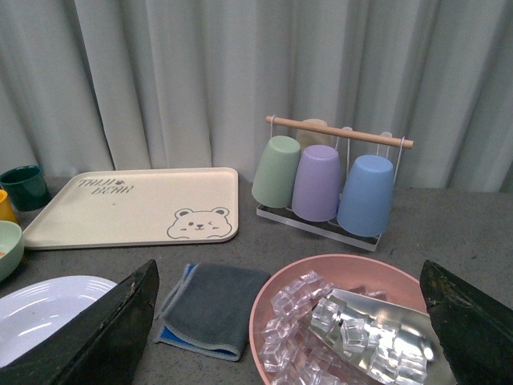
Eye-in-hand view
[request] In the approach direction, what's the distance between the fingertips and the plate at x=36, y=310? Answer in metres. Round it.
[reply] 0.20 meters
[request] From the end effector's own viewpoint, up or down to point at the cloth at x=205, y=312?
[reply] Down
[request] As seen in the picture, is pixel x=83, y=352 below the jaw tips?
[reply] Yes
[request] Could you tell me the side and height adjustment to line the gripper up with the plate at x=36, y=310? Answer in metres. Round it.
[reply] Left: 0.29 meters, then down: 0.26 meters
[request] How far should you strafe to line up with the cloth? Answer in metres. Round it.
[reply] Left: 0.08 meters
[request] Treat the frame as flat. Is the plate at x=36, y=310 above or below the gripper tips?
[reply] Below
